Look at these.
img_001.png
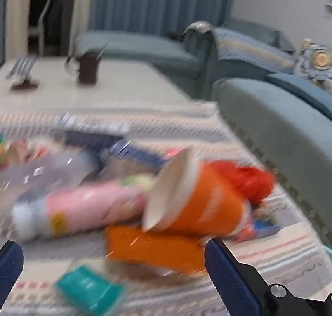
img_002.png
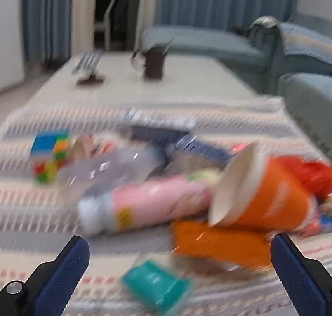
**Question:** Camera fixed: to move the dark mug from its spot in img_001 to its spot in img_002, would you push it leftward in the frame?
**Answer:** no

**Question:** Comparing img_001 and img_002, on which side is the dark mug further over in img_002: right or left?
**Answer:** right

